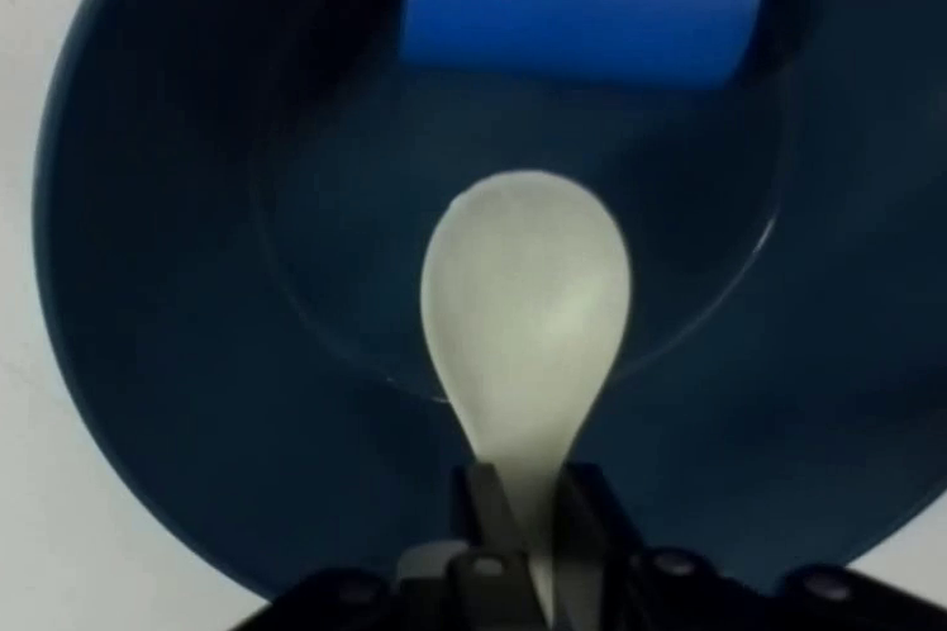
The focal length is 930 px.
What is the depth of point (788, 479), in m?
0.20
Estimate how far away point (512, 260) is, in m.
0.17
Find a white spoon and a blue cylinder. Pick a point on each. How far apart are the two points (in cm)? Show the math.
White spoon: pixel (526, 273), depth ≈ 17.1 cm
Blue cylinder: pixel (632, 15), depth ≈ 16.0 cm
Difference in the image plane ≈ 4.5 cm
Depth difference = 17.1 - 16.0 = 1.1 cm
Straight-line distance = sqrt(difference in the image plane^2 + depth difference^2) = sqrt(4.5^2 + 1.1^2) = 4.6 cm
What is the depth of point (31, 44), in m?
0.19
